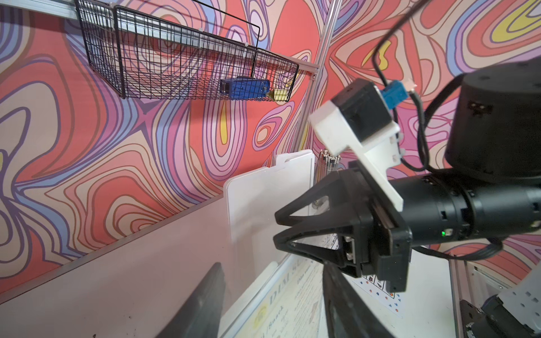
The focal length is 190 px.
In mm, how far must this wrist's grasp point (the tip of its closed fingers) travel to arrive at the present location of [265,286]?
77

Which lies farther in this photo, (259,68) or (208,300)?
(259,68)

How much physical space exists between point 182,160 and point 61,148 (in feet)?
0.788

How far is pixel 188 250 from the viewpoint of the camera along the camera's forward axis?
0.488 meters

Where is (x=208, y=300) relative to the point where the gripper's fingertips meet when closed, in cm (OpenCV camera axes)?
(-2.4, -0.2, -2.2)

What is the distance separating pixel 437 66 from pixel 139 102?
0.859 meters

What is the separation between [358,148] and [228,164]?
606mm

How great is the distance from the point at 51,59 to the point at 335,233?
18.34 inches

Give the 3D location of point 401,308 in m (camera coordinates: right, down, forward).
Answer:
(0.332, 0.338, 0.480)

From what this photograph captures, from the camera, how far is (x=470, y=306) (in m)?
0.518

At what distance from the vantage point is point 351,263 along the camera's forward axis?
6.71 inches

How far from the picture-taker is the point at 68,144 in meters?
0.349

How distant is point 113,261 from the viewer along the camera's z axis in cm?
42.6

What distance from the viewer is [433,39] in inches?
23.44

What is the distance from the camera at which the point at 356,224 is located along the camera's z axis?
15.0 centimetres

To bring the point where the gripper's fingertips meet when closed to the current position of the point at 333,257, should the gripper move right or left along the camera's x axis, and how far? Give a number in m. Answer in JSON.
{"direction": "right", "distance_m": 0.059}

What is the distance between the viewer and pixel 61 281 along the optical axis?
0.376 meters

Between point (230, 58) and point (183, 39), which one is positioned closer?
point (183, 39)

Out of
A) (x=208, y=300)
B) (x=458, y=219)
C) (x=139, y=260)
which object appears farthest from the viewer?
(x=139, y=260)

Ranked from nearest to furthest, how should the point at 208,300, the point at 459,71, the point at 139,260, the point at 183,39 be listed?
the point at 208,300
the point at 183,39
the point at 139,260
the point at 459,71

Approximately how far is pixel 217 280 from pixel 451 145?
20.1 cm

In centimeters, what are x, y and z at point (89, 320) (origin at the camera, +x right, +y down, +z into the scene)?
(-32.7, 25.8, 33.8)

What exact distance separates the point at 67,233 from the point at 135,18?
0.428 metres

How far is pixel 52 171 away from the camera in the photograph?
0.346m

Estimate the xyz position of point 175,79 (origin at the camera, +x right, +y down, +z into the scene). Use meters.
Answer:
(-0.225, -0.191, 0.444)

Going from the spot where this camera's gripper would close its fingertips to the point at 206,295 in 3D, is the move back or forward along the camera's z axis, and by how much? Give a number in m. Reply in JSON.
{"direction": "back", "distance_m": 0.024}

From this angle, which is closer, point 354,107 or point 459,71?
point 354,107
